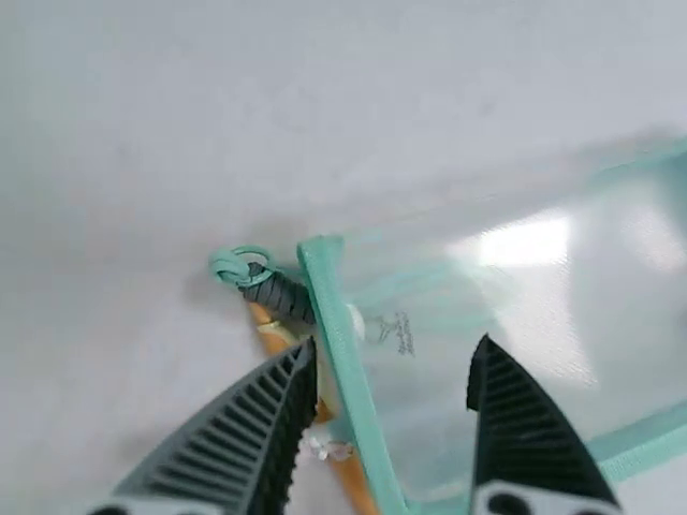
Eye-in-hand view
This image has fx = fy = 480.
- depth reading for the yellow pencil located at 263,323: 213 mm
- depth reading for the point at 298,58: 232 mm
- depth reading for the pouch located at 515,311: 229 mm
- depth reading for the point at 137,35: 226 mm
